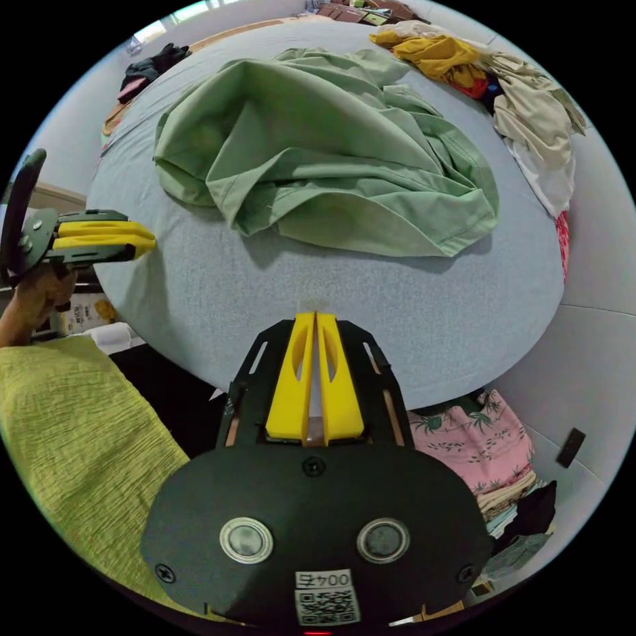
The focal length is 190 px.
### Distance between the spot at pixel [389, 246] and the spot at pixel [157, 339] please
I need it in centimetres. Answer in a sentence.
The direct distance between the spot at pixel [389, 246] and the spot at pixel [157, 339] works out to 36.5 centimeters.

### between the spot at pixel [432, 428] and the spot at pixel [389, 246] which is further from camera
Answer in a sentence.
From the camera's viewpoint, the farther of the spot at pixel [432, 428] and the spot at pixel [389, 246] is the spot at pixel [432, 428].

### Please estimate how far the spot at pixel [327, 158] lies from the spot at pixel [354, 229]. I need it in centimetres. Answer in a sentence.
The Euclidean distance from the spot at pixel [327, 158] to the spot at pixel [354, 229] measures 10.5 centimeters.

